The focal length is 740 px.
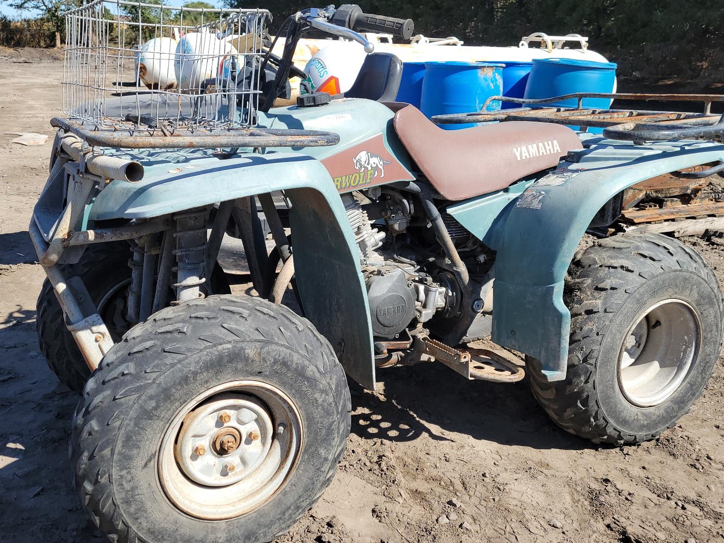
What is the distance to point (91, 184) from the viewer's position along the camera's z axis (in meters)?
2.54

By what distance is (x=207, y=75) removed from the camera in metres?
2.96

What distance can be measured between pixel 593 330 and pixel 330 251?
117cm

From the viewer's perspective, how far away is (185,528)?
244 cm

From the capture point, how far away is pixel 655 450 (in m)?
3.42

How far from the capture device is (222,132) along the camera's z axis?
2.65 meters

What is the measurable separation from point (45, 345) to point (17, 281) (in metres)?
2.22

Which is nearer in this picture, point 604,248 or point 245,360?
point 245,360

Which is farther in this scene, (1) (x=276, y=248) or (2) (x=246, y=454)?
(1) (x=276, y=248)

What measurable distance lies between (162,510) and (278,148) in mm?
1379

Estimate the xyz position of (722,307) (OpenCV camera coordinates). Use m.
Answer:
(1.70, 0.17, 3.52)

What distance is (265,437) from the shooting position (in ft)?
8.68

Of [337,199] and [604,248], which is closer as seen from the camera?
[337,199]

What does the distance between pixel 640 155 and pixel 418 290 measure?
1.23 metres

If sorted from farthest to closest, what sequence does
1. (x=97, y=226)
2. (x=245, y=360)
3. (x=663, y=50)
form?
(x=663, y=50) > (x=97, y=226) > (x=245, y=360)

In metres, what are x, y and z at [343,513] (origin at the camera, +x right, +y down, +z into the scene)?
(-0.07, 0.96, 2.92)

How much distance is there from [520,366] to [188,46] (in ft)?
6.35

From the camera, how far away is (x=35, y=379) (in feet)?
13.1

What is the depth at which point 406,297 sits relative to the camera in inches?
123

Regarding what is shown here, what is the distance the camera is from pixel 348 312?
295cm

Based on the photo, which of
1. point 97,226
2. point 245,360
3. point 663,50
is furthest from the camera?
point 663,50

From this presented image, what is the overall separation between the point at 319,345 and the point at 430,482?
3.01ft

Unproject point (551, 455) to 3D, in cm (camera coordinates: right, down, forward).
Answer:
(86, 84, 336)
